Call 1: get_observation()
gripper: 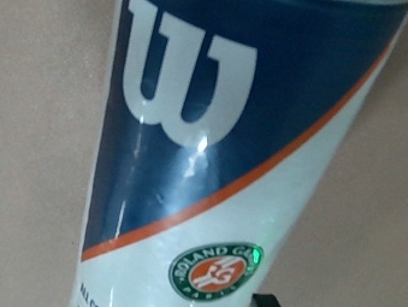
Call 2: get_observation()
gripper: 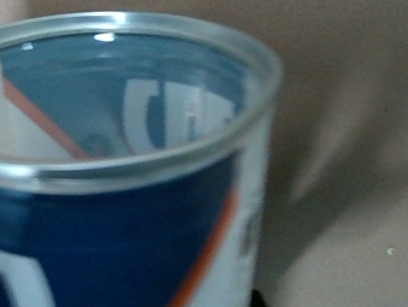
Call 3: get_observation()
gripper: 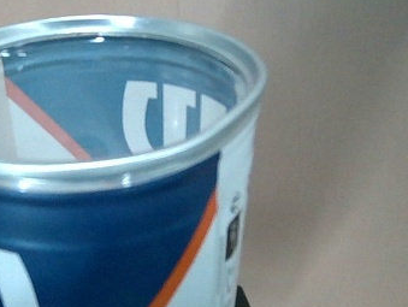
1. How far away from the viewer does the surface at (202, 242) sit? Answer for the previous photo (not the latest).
approx. 9.6 cm
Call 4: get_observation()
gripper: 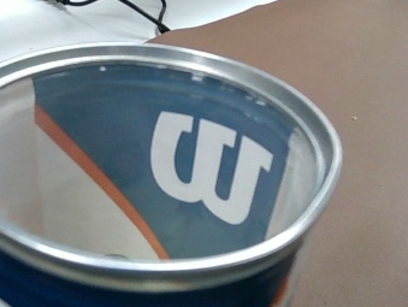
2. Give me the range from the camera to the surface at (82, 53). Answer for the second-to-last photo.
approx. 13.3 cm
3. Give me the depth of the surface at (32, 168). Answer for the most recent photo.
approx. 13.9 cm
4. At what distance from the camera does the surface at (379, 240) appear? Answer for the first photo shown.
approx. 22.5 cm
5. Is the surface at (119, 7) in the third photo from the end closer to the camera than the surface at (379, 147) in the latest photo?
yep
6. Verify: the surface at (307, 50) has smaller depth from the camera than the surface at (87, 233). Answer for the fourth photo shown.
nope
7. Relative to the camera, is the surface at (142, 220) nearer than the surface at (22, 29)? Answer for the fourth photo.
yep
